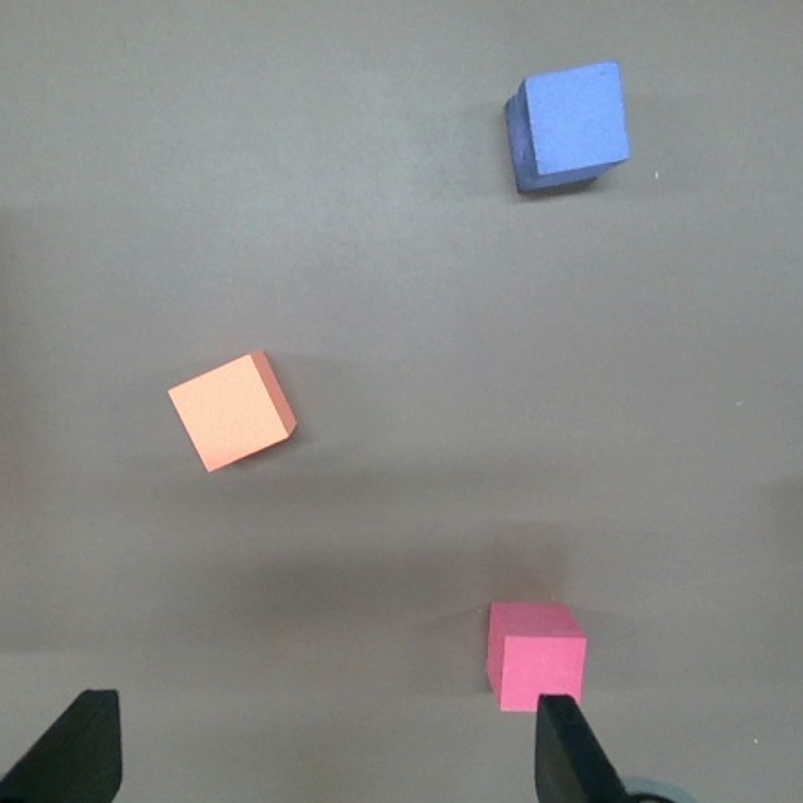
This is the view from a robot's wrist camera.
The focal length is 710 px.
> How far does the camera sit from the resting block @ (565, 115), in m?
0.429 meters
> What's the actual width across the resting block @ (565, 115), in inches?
2.8 inches
